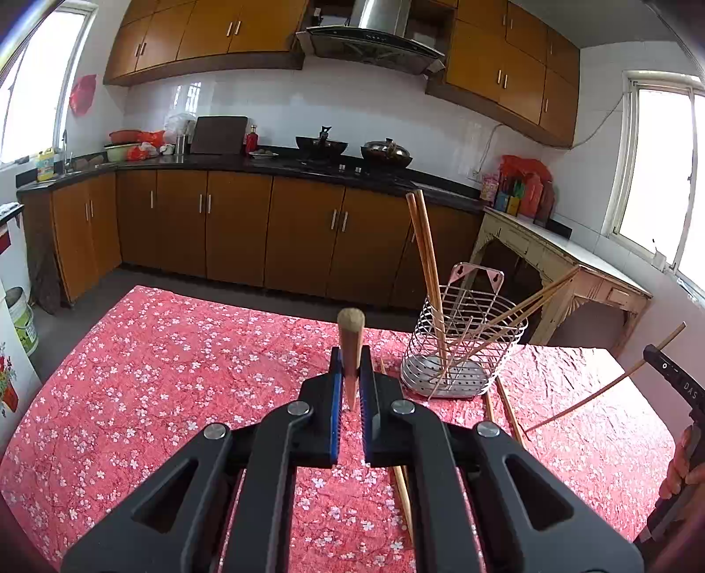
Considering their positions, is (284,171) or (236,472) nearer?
(236,472)

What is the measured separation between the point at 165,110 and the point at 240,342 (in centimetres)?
227.3

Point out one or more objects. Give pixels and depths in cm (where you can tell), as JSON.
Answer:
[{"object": "wire utensil basket", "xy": [463, 348]}, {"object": "red floral cloth", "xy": [154, 375], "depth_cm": 25.9}, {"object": "bamboo chopstick", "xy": [350, 340]}]

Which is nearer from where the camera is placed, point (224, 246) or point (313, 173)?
point (313, 173)

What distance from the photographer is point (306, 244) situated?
1451 mm

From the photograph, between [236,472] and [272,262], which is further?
[272,262]

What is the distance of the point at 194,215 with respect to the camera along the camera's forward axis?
52.26 inches

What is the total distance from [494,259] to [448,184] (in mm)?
751

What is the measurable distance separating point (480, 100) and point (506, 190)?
72.1cm

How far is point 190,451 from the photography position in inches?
2.02

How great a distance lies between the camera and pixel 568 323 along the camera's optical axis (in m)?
0.825

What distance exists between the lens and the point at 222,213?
4.394 feet

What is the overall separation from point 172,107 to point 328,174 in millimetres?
1560

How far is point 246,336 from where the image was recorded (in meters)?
0.370

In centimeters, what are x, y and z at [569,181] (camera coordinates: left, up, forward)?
(-159.1, 76.2, 139.4)

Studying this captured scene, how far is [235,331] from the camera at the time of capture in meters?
0.375

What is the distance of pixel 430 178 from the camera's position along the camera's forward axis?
5.957ft

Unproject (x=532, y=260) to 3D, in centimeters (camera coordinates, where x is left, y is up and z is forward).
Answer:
(-71.7, 10.3, 90.2)
